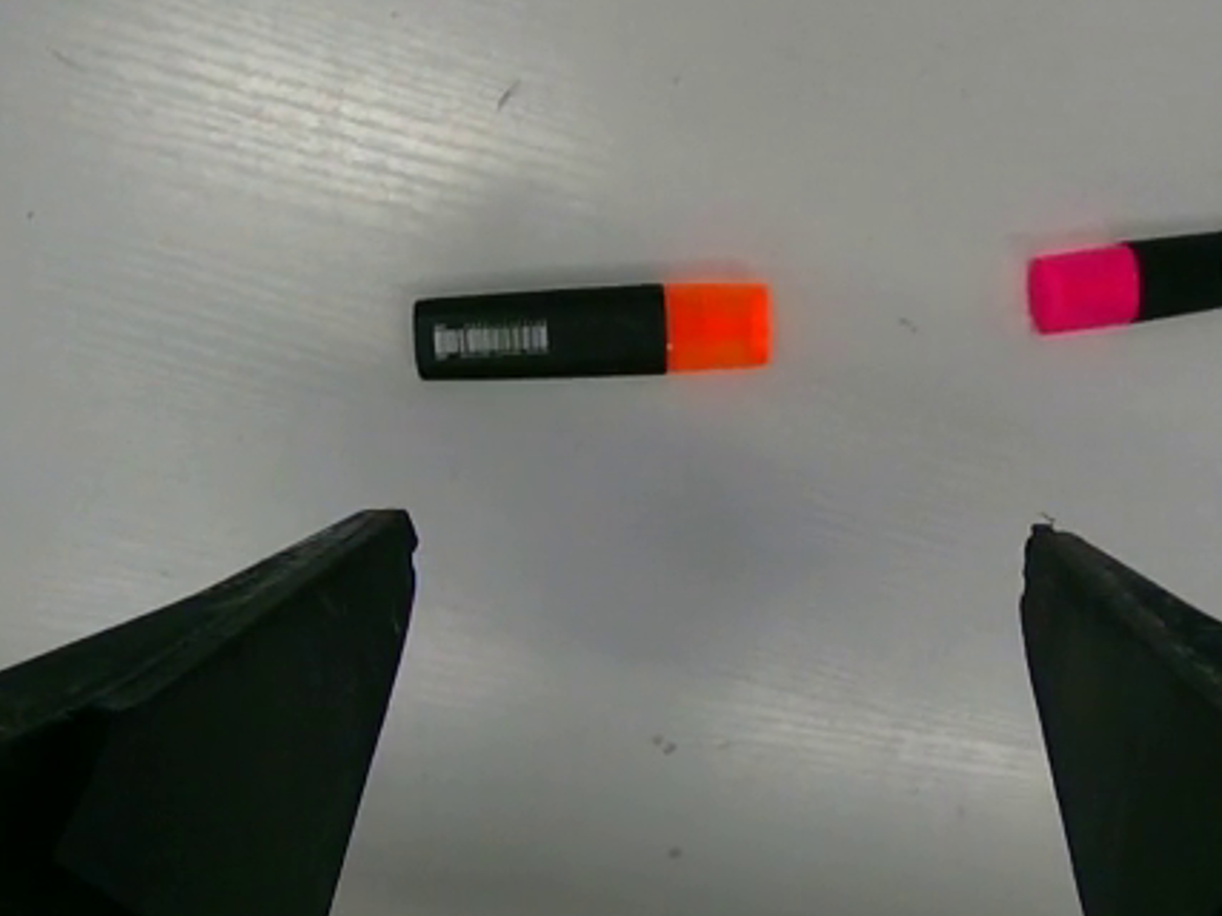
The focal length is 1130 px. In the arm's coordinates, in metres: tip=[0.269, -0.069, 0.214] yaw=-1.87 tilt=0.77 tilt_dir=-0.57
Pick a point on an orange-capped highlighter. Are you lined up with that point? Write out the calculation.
Orange-capped highlighter: at (599, 330)
Going straight down, the gripper lands at: (572, 384)
Offset right in the image: about 0.009 m
Offset up in the image: about 0.016 m
Image right, in the arm's axes = (cos(yaw), sin(yaw)) = (cos(-1.87), sin(-1.87)) = (-0.295, -0.956)
Image up, in the arm's axes = (-sin(yaw), cos(yaw)) = (0.956, -0.295)
Move = offset right * image right + offset up * image up = 0.009 * (-0.295, -0.956) + 0.016 * (0.956, -0.295) = (0.013, -0.013) m
New position = tip + move = (0.269, -0.069) + (0.013, -0.013) = (0.282, -0.082) m
Distance to move = sqrt(0.013^2 + (-0.013)^2) = 0.018 m
Lined up (within 0.02 m)? 0.018 < 0.02, so yes
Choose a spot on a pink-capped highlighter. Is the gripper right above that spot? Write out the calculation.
Pink-capped highlighter: at (1160, 279)
Going straight down, the gripper lands at: (572, 384)
Offset right in the image: about 0.192 m
Offset up in the image: about 0.031 m
Image right, in the arm's axes = (cos(yaw), sin(yaw)) = (cos(-1.87), sin(-1.87)) = (-0.295, -0.956)
Image up, in the arm's axes = (-sin(yaw), cos(yaw)) = (0.956, -0.295)
Move = offset right * image right + offset up * image up = 0.192 * (-0.295, -0.956) + 0.031 * (0.956, -0.295) = (-0.027, -0.193) m
New position = tip + move = (0.269, -0.069) + (-0.027, -0.193) = (0.242, -0.262) m
Distance to move = sqrt((-0.027)^2 + (-0.193)^2) = 0.195 m
Lined up (within 0.02 m)? 0.195 >= 0.02, so no
